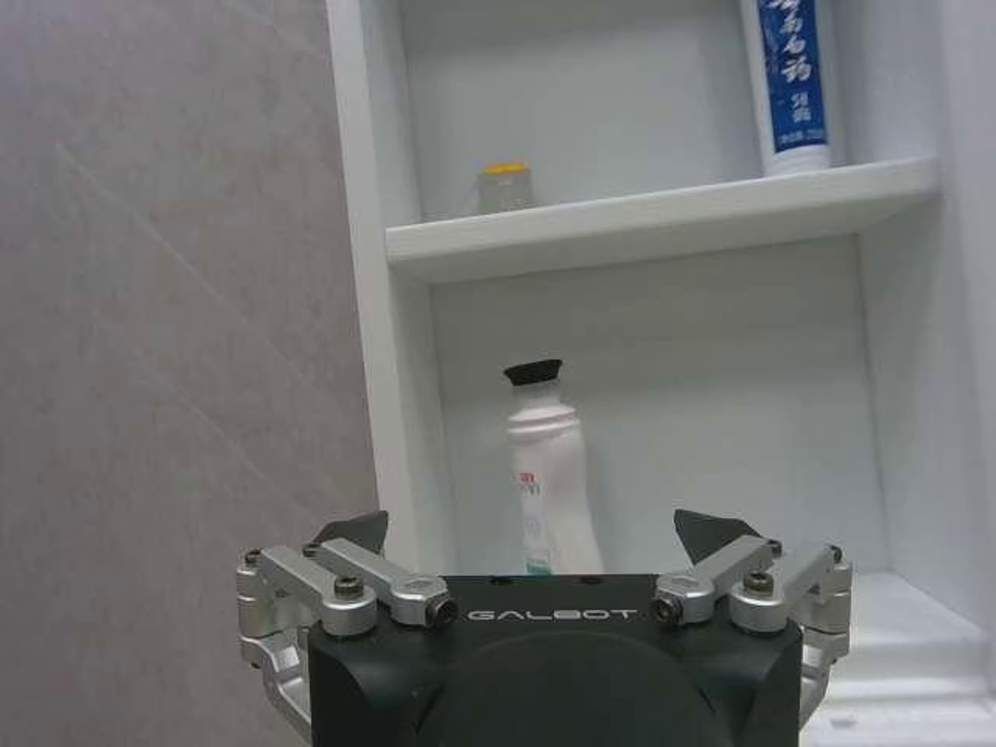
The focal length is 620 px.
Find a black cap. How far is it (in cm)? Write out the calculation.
Pixel: (534, 372)
Endpoints: (508, 377), (560, 367)
Size in the image = √((560 − 508)² + (377 − 367)²) = 53 px
Real size ≈ 2.9 cm
Depth = focal length × real size ÷ size in the image = 620 × 2.9 ÷ 53 = 33.9 cm
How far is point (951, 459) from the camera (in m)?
0.290
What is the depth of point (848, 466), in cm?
37.6
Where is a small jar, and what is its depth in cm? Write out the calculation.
Pixel: (505, 189)
Endpoints: (476, 190), (530, 185)
Size in the image = √((530 − 476)² + (190 − 185)²) = 54 px
Real size ≈ 3.3 cm
Depth = focal length × real size ÷ size in the image = 620 × 3.3 ÷ 54 = 37.9 cm
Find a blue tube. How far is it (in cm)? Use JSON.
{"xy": [797, 77], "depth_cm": 33.8}
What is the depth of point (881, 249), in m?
0.344
